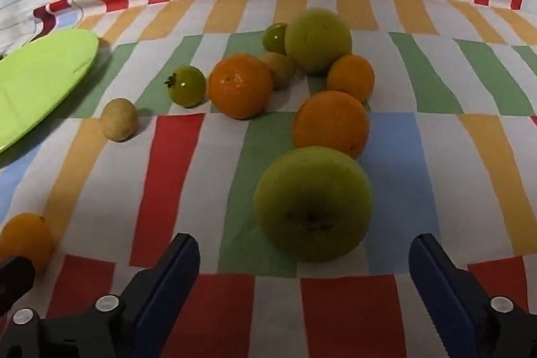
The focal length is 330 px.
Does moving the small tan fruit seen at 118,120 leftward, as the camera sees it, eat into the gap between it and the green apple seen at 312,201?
No
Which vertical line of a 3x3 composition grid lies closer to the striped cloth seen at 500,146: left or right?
Right
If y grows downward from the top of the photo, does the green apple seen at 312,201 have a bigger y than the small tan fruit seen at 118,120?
Yes
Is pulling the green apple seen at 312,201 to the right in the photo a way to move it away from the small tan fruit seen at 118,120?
Yes
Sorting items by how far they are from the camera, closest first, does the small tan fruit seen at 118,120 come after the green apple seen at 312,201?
Yes
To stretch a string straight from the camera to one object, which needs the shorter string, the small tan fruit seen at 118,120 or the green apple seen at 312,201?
The green apple
